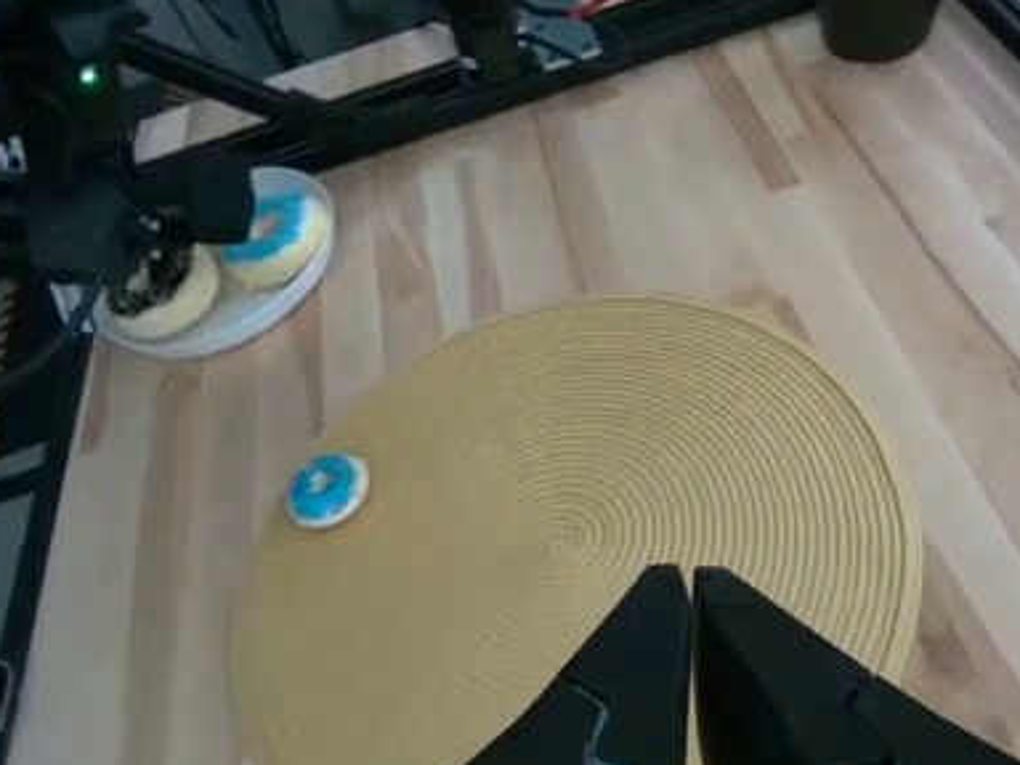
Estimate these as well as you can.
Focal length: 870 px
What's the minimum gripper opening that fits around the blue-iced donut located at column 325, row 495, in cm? 4.5
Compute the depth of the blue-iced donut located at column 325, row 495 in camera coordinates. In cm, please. 49.8
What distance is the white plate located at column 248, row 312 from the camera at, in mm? 618
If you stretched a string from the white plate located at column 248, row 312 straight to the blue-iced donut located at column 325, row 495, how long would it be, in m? 0.201
